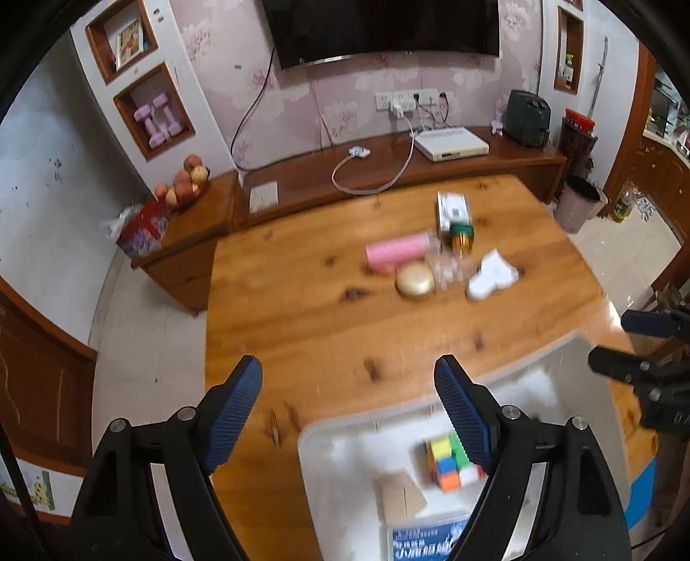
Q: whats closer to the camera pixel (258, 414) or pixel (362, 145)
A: pixel (258, 414)
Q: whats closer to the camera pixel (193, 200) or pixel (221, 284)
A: pixel (221, 284)
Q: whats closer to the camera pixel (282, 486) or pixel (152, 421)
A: pixel (282, 486)
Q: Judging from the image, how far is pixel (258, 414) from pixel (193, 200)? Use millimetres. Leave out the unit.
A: 976
